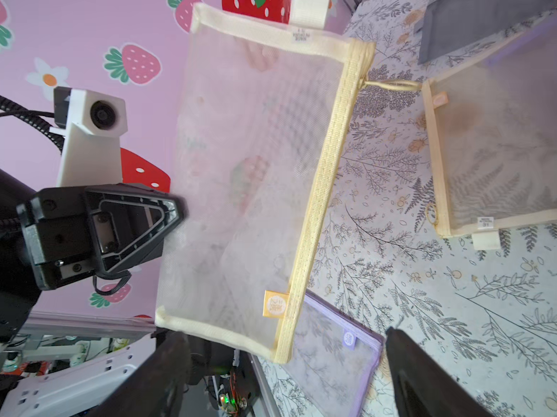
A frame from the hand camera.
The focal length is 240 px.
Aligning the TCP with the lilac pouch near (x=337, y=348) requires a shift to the right.
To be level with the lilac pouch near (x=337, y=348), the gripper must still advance 154 mm.
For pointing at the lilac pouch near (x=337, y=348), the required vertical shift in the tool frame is down.
